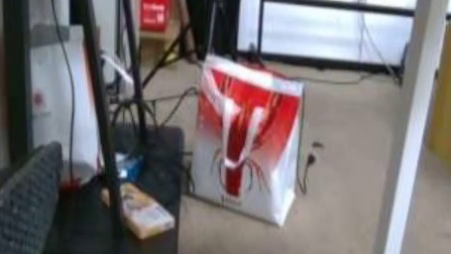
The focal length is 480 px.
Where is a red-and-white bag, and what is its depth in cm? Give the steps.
Position in the image: (250, 107)
Endpoints: (195, 135), (297, 145)
Size in the image = sqrt((297 - 195)^2 + (145 - 135)^2) = 102 px
Real size: about 28.5 cm
Depth = focal length * real size / size in the image = 480 * 28.5 / 102 = 134.1 cm
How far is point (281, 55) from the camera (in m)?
2.926
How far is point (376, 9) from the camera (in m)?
2.680
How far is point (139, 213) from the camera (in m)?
1.107
